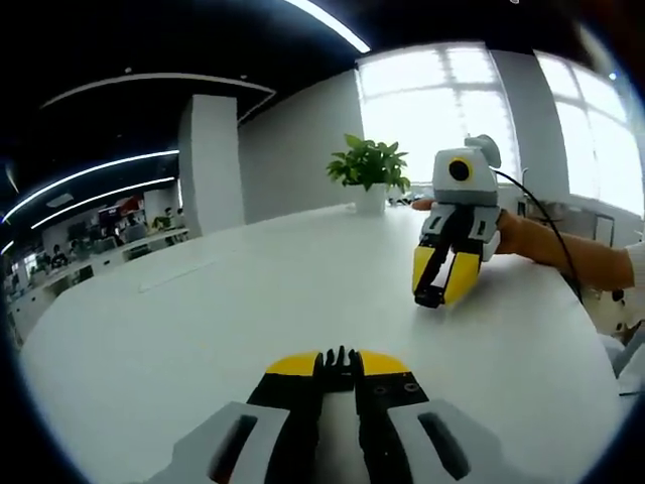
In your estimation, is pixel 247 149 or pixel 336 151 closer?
pixel 336 151

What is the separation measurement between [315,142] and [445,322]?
2719 millimetres

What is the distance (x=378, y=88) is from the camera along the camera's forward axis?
1892 millimetres

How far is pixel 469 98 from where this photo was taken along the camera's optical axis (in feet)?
4.500

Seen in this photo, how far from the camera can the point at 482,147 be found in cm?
17.2

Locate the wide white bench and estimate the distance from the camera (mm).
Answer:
(252, 292), 213 mm

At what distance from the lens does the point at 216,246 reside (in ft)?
1.648

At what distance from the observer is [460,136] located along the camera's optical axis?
62.81 inches

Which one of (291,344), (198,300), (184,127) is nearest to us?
(291,344)

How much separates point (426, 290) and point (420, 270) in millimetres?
18

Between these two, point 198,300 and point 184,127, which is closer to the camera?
point 198,300

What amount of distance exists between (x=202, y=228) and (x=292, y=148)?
1.576 m

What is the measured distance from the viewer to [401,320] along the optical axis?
5.71 inches

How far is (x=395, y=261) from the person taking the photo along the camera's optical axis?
271 millimetres

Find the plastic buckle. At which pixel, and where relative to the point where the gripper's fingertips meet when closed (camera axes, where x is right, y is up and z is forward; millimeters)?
(340,360), offset (8, -9, -15)

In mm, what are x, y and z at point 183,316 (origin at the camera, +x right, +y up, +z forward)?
(-143, -61, 165)

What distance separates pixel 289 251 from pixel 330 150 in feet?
7.718

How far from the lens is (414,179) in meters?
2.046

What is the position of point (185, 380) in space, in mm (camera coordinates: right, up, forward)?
(-88, -77, 90)

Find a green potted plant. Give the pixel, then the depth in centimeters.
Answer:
[370, 171], 83.5 centimeters
